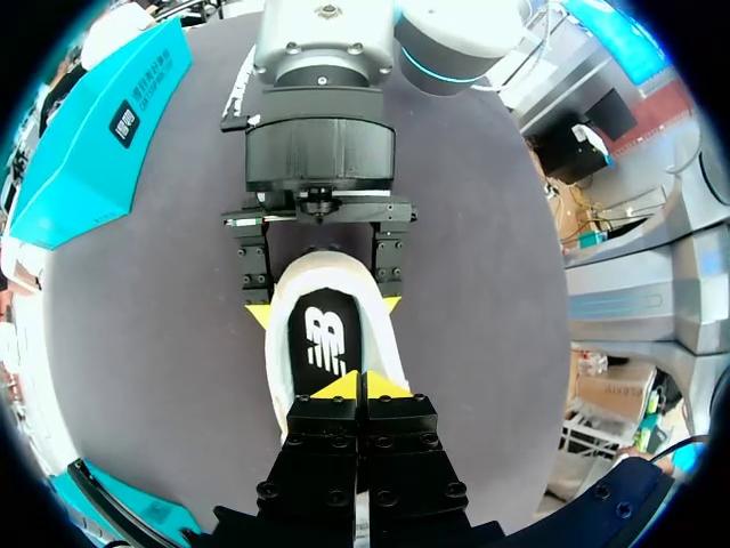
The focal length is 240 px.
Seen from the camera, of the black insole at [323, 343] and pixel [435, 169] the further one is pixel [435, 169].
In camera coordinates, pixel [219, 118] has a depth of 0.231 meters.
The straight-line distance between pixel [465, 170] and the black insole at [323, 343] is 0.282 meters.
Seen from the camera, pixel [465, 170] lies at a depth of 0.286 meters.
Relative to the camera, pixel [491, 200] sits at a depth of 0.287 meters.
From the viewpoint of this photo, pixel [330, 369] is 0.185 meters away.
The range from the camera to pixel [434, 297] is 0.250 meters.
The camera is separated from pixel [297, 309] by 0.181 meters.
